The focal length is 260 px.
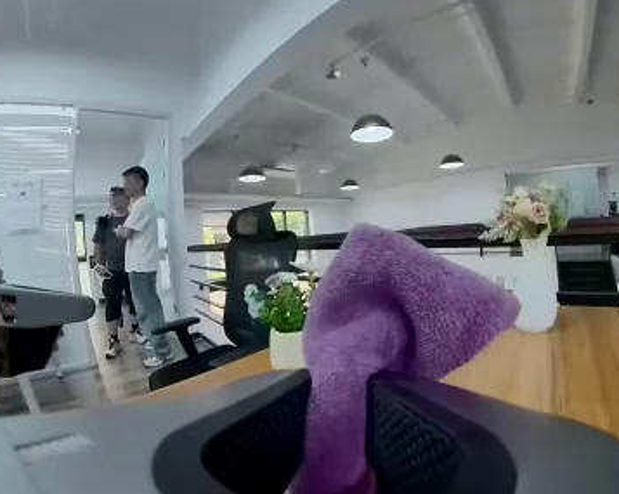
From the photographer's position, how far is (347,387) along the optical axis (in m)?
0.093

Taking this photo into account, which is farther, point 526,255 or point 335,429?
point 526,255

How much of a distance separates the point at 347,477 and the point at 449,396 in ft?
0.207

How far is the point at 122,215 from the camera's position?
2.502 meters

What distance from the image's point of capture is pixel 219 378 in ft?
1.483

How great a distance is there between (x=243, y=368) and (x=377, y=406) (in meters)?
0.462

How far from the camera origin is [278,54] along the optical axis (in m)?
1.428

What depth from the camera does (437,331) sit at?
3.62 inches

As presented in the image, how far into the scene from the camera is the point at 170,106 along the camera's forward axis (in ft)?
8.173

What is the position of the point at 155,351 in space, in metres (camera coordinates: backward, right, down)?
(-2.158, -1.412, 0.938)

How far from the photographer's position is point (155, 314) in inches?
87.47

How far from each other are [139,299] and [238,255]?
151.0cm

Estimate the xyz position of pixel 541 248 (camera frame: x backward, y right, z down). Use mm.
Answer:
(-418, 476, 7)

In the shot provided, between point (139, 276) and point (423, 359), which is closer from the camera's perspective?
point (423, 359)

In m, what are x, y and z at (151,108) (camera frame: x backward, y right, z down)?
(-2.367, -1.679, -1.420)

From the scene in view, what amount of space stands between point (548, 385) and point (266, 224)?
3.562 feet

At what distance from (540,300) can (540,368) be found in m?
0.175

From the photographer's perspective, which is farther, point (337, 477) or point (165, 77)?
point (165, 77)

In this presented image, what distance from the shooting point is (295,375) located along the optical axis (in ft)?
0.317

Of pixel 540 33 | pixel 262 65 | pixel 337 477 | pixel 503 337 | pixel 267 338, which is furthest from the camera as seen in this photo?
pixel 540 33

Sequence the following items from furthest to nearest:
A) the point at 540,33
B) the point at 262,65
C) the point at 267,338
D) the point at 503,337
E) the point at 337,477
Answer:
1. the point at 540,33
2. the point at 262,65
3. the point at 267,338
4. the point at 503,337
5. the point at 337,477

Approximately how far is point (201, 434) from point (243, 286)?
48.62 inches

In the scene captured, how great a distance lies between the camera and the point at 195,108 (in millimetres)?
2465
